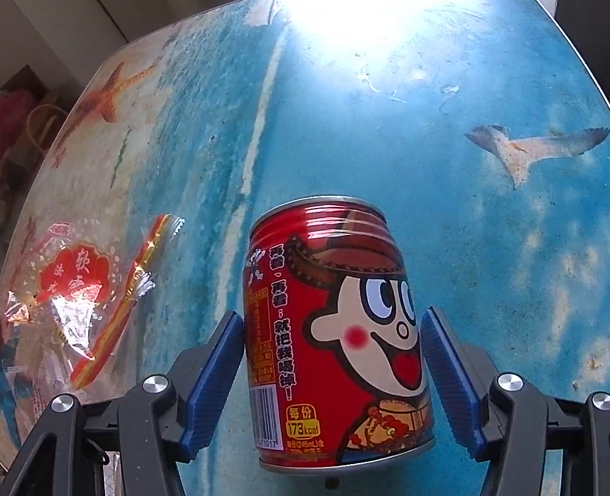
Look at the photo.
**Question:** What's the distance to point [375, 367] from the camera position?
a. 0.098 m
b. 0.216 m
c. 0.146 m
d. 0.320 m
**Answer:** a

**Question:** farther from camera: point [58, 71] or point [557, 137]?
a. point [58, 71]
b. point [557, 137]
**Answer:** a

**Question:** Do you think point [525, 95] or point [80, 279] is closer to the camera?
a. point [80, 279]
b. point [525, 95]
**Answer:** b

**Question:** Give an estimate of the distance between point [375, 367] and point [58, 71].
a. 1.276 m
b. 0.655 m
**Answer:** a

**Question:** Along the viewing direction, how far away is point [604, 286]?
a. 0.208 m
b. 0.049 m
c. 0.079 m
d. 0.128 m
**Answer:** d

